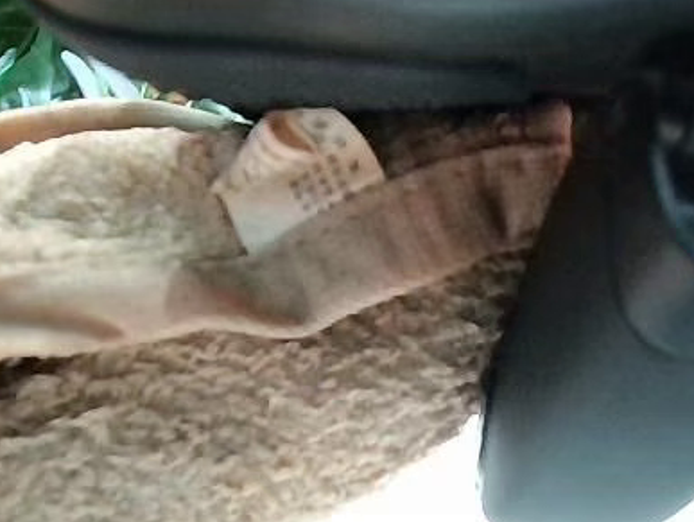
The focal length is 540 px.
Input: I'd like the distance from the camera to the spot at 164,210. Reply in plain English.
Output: The spot at 164,210 is at a depth of 0.072 m.
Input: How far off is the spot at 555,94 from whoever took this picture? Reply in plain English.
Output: The distance from the camera to the spot at 555,94 is 0.063 m.
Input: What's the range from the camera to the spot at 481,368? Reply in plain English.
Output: Seen from the camera, the spot at 481,368 lies at a depth of 0.079 m.
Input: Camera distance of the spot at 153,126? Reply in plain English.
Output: The distance from the camera to the spot at 153,126 is 0.082 m.
